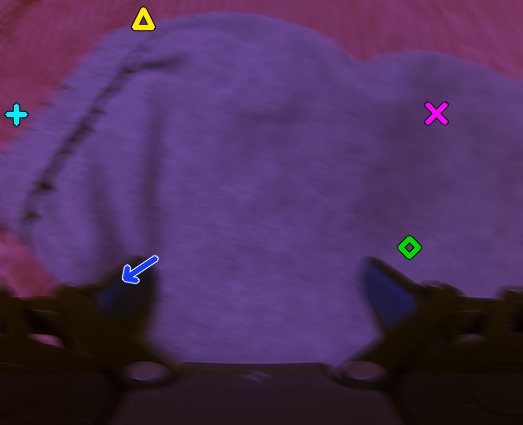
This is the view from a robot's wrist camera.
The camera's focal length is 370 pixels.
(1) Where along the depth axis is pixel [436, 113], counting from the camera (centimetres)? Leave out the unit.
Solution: 15.6
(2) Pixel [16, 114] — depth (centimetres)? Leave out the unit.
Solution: 25.4
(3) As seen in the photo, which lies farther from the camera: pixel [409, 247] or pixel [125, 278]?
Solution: pixel [409, 247]
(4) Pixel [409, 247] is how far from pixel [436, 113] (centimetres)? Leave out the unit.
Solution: 6.5
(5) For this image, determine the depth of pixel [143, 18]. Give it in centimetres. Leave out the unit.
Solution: 29.1
